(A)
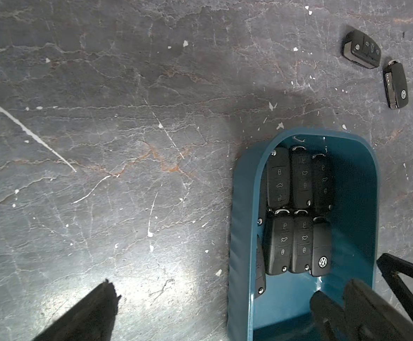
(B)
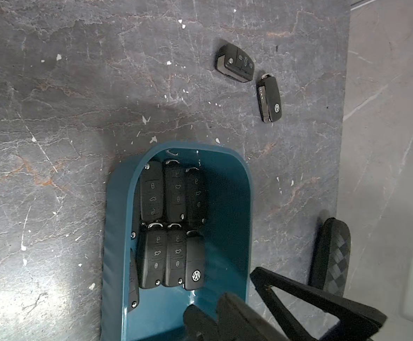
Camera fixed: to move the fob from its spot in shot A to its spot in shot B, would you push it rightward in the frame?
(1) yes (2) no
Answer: 2
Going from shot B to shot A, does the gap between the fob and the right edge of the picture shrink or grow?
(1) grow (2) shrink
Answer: 2
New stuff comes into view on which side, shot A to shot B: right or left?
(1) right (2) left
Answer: 1
